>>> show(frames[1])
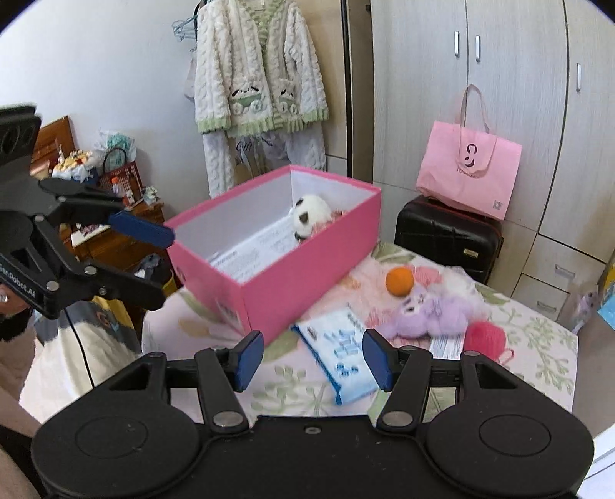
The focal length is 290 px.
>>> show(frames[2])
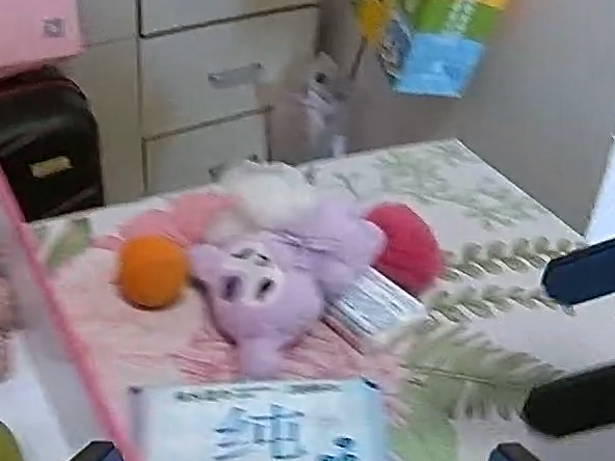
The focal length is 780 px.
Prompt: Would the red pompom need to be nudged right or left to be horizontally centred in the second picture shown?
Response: Left.

